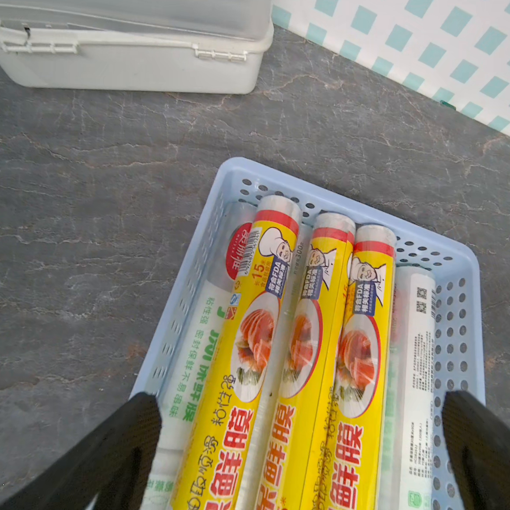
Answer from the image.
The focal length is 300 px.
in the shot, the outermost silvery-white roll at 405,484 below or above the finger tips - Below.
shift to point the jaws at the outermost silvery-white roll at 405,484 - 3 inches to the right, 7 inches down.
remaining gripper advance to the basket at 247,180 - 7 inches.
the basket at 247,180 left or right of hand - Left.
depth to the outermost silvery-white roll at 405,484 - 9 inches.
